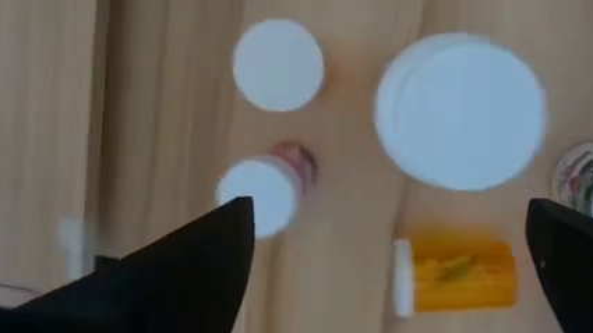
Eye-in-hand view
nearest pick (the spot at pixel (249, 87), the big white cap near (459, 110)) - the big white cap near (459, 110)
more distant of the spot at pixel (568, 231) / the spot at pixel (449, 22) - the spot at pixel (449, 22)
sensor-to-spot at pixel (95, 277) distance - 71 millimetres
deeper object, the spot at pixel (515, 27) vs the spot at pixel (391, 300) - the spot at pixel (391, 300)
viewer distance to the spot at pixel (265, 305) - 319 millimetres
3D distance between the big white cap near (459, 110) and the spot at pixel (515, 27) - 147 millimetres
d(the spot at pixel (265, 305), the spot at pixel (95, 277)) - 260 millimetres
